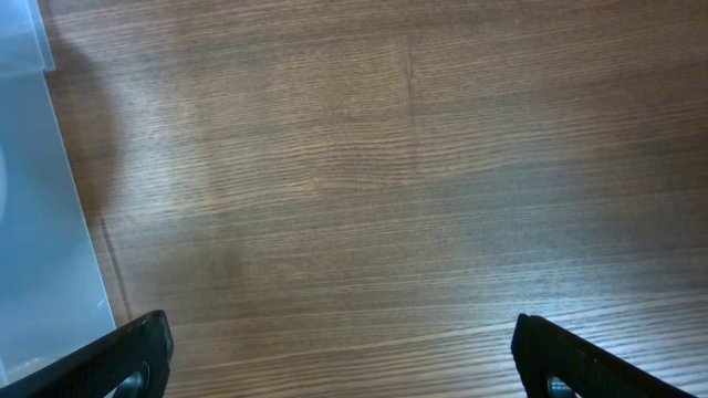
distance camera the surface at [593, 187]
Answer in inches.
Maybe 10.2 in.
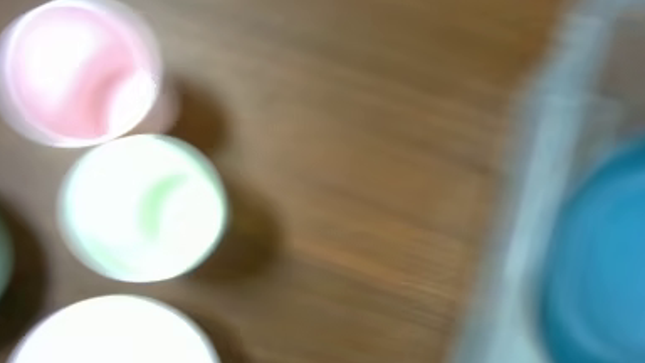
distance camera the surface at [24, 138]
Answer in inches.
Maybe 15.4 in.
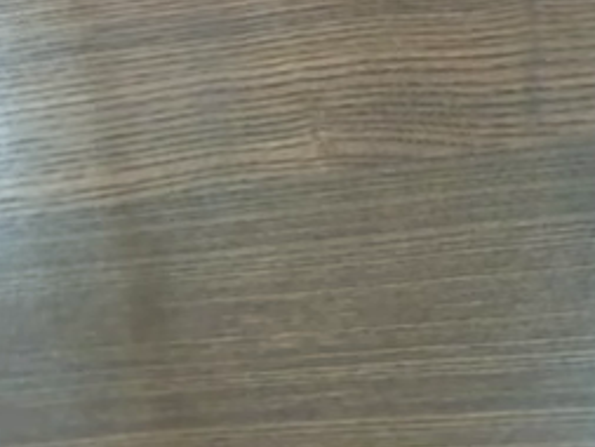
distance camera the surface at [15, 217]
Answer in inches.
Maybe 10.8 in.
